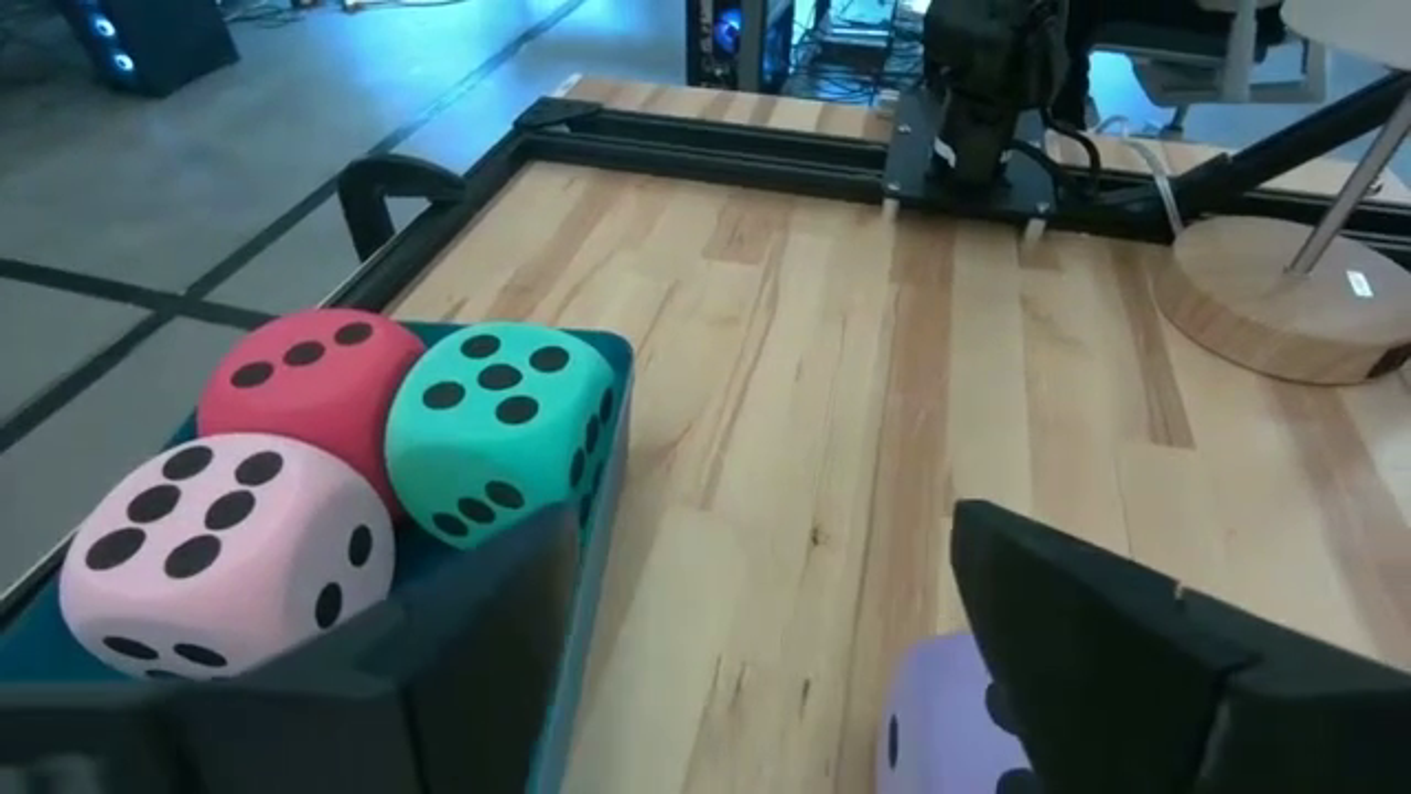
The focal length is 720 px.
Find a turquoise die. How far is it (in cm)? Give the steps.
Pixel: (501, 411)
Opposite edges: (391, 412), (604, 459)
Size in pixels = √((604 - 391)² + (459 - 412)²) = 218 px
Real size ≈ 8.8 cm
Depth = focal length × real size / size in pixels = 720 × 8.8 / 218 = 29.1 cm
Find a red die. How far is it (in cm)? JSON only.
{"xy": [305, 382], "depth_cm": 29.4}
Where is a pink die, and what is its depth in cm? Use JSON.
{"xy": [232, 552], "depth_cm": 23.5}
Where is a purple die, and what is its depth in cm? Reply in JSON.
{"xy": [949, 753], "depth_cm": 19.5}
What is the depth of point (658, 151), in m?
0.591
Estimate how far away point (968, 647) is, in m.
0.218
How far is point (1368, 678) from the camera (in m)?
0.057
